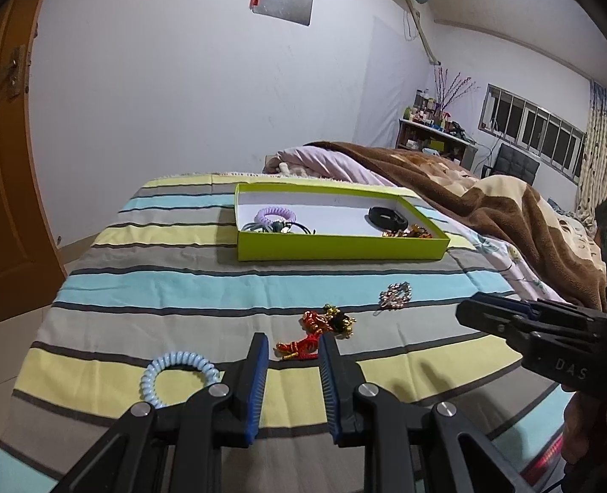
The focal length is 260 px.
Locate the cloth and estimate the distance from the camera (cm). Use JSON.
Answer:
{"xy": [168, 285], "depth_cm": 21.5}

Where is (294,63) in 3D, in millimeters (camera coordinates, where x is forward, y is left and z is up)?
(1256, 40, 1081)

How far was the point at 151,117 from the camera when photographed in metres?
0.95

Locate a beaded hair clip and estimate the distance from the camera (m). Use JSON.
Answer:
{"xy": [395, 295], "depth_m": 0.250}

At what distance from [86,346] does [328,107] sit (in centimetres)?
182.0

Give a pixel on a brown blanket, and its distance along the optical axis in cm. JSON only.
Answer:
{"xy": [487, 201], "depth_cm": 69.2}

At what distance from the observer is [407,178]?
0.75 metres

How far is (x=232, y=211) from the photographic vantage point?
1.183 ft

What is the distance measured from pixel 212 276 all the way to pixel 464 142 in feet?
7.89

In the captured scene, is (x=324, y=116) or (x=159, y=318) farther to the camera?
(x=324, y=116)

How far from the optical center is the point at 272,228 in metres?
0.30

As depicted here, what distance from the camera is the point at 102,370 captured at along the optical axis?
5.10 inches

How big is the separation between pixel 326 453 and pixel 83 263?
0.989 ft

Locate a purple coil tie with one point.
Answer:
(276, 212)

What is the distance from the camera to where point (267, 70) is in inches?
46.87

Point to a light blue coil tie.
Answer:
(179, 375)

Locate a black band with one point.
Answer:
(385, 216)

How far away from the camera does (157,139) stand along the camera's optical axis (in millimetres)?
1023

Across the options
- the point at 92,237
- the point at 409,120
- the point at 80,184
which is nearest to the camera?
the point at 80,184

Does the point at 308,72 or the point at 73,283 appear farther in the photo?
the point at 308,72

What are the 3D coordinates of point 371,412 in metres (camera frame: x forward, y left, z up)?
(0.065, -0.021, -0.049)

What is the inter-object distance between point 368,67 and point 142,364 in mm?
2170

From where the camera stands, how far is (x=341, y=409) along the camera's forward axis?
0.225 feet
